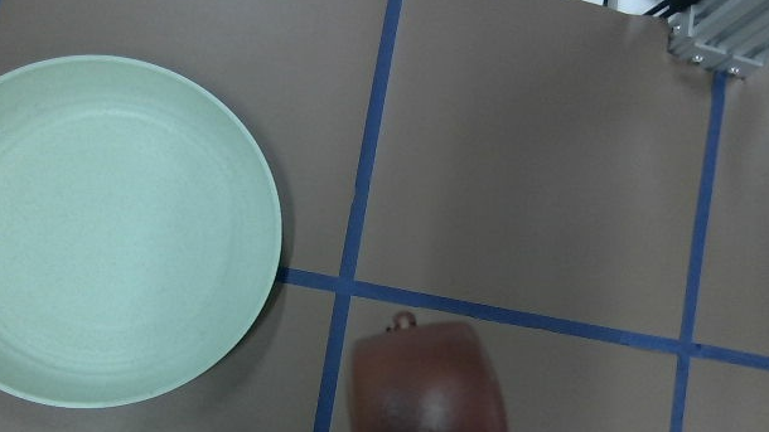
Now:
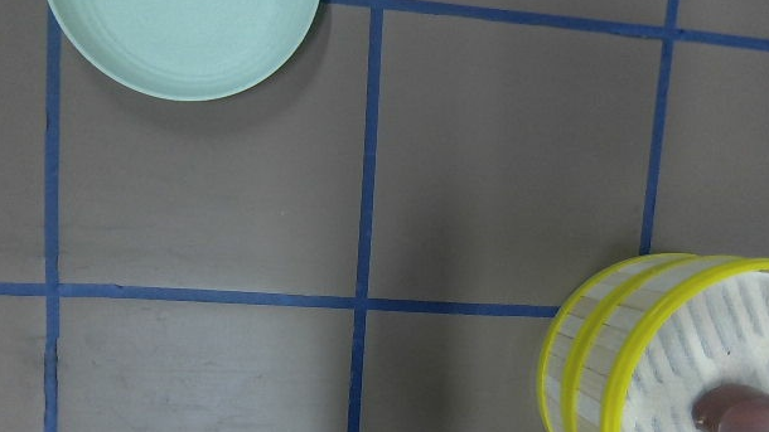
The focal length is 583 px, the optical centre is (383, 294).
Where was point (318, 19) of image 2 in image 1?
[270, 303]
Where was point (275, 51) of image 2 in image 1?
[204, 343]
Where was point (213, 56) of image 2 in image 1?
[122, 339]
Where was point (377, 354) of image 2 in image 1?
out of view
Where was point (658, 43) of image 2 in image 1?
[673, 358]
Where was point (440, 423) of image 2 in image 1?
out of view
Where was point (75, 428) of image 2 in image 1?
out of view
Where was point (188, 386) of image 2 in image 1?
out of view
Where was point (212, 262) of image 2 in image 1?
out of view
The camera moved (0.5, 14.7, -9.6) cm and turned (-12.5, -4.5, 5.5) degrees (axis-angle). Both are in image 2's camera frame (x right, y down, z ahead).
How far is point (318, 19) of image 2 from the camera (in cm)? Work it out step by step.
Match in image 1: (270, 303)
Lens distortion: small
Without the rotation = (270, 303) rotated by (12.5, 4.5, -5.5) degrees = (311, 184)
Parallax in y = 184 - 19 = 165 px
Pixels from centre = 184 - 294 = -110 px
Depth = (focal length · move down - pixels from centre · move ahead) / parallax = (583 · 14.7 - (-110) · (-9.6)) / 165 = (8570.1 - 1056) / 165 = 7514.1 / 165 = 45.5 cm
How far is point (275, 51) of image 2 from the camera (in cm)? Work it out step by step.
Match in image 1: (204, 343)
Lens distortion: small
Without the rotation = (204, 343) rotated by (12.5, 4.5, -5.5) degrees = (252, 230)
Parallax in y = 230 - 51 = 179 px
Pixels from centre = 230 - 294 = -64 px
Depth = (focal length · move down - pixels from centre · move ahead) / parallax = (583 · 14.7 - (-64) · (-9.6)) / 179 = (8570.1 - 614.4) / 179 = 7955.7 / 179 = 44.4 cm
